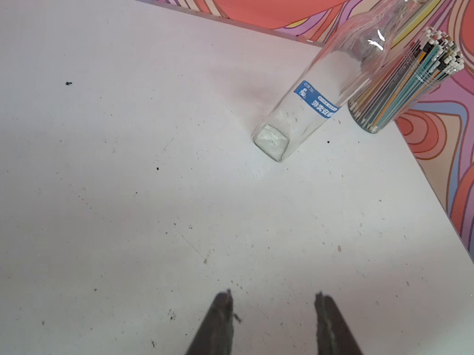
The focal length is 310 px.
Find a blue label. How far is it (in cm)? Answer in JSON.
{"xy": [306, 92], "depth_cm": 33.9}
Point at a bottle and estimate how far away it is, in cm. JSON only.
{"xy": [352, 56], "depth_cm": 30.4}
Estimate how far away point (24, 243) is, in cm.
23.7
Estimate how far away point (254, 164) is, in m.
0.401
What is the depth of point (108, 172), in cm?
29.8
